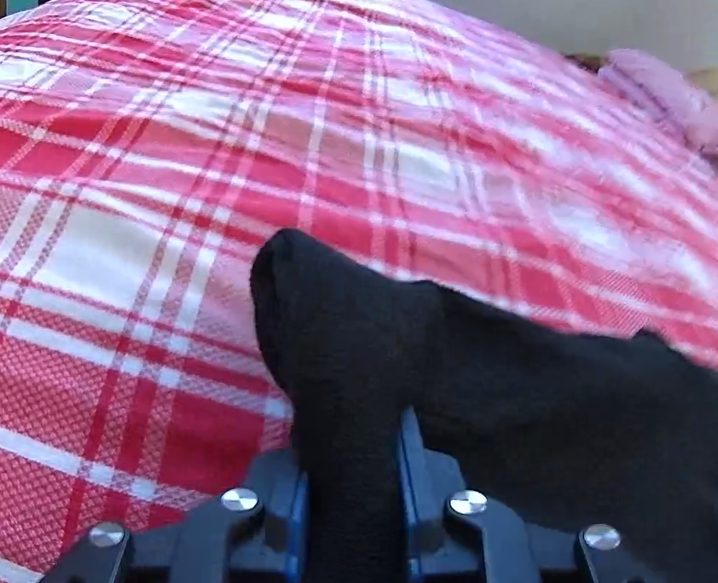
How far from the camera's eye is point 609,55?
1276mm

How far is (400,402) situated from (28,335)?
0.425ft

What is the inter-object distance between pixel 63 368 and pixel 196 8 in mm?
482

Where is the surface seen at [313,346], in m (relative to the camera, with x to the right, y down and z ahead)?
(-0.011, 0.014, 0.108)

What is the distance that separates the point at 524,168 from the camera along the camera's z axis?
0.375m

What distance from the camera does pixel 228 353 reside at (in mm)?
157

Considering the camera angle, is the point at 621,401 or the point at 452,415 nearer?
the point at 452,415

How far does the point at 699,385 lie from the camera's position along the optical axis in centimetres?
21.0

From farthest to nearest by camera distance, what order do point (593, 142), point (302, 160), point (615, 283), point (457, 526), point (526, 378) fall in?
point (593, 142), point (615, 283), point (302, 160), point (526, 378), point (457, 526)

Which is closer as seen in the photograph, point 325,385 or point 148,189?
point 325,385

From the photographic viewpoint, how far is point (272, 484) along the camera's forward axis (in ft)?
0.277

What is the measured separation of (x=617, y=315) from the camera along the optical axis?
26.8cm

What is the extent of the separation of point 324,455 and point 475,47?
0.870m

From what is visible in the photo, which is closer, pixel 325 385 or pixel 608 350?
pixel 325 385

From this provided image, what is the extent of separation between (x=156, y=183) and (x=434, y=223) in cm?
15.8

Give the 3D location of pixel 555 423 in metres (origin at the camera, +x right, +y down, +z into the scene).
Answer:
(0.078, 0.052, 0.157)

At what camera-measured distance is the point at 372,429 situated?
0.099 m

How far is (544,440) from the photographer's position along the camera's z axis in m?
0.154

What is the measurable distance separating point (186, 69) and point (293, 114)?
0.115m

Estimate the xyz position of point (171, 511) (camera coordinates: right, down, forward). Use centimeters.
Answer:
(-5.8, 6.7, 11.5)

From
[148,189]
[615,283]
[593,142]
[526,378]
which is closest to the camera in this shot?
[526,378]

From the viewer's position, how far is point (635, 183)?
497 millimetres
